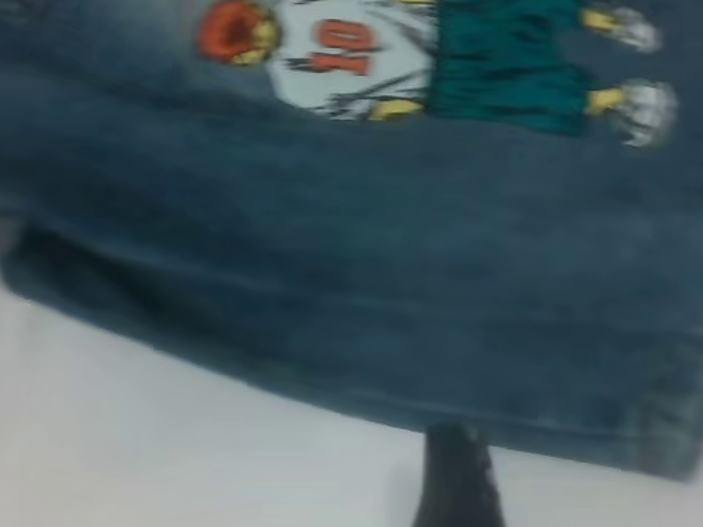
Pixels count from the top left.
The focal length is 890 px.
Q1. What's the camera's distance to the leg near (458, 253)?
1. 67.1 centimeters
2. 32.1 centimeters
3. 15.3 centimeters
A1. 2

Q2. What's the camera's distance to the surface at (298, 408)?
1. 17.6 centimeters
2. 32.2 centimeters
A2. 2

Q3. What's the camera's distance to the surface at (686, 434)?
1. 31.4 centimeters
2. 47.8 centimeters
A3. 1

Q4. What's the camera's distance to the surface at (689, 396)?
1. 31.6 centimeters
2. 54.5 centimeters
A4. 1

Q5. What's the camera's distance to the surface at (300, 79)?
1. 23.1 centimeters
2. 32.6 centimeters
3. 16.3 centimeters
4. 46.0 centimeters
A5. 2

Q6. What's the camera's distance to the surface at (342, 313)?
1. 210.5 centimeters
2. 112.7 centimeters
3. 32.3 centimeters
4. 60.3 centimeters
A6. 3

